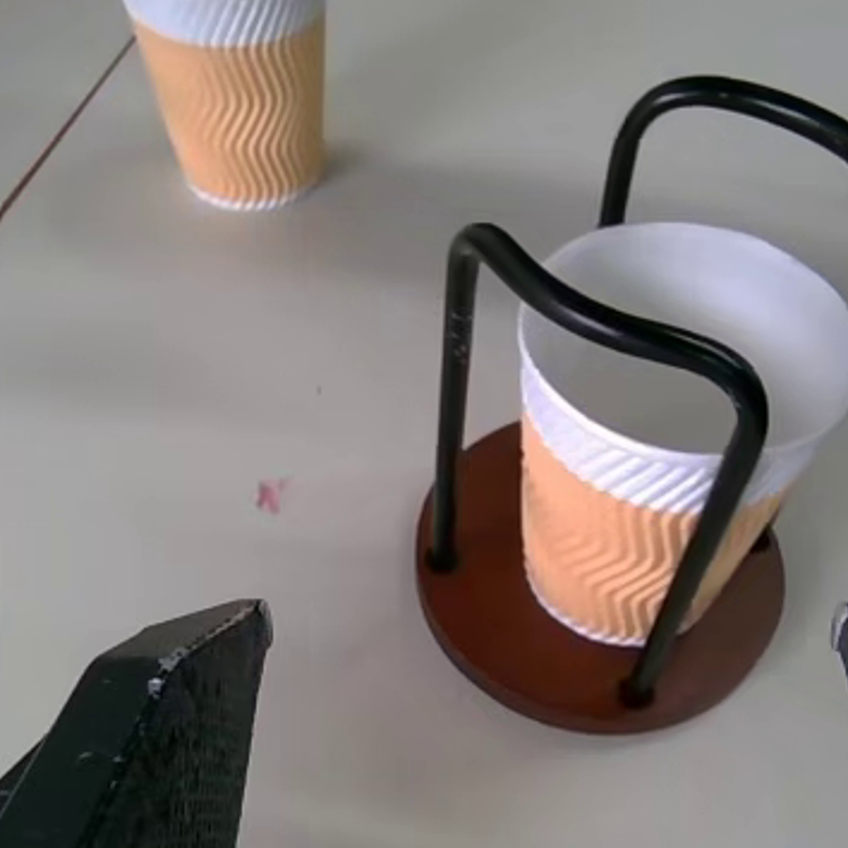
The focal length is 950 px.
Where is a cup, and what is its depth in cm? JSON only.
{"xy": [231, 51], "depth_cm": 28.6}
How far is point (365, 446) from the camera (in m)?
0.29
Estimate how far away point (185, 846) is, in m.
0.07
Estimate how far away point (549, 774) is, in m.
0.24
